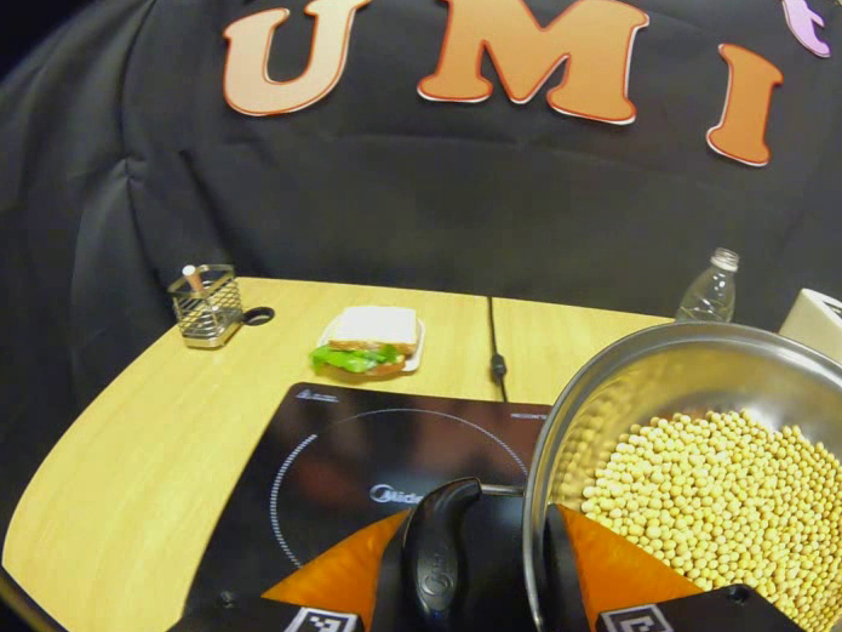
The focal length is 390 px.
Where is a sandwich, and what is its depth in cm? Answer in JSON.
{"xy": [373, 337], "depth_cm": 47.2}
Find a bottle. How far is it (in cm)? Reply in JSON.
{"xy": [712, 291], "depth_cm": 37.3}
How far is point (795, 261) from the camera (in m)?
0.574
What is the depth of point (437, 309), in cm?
65.3
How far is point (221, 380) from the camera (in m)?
0.424
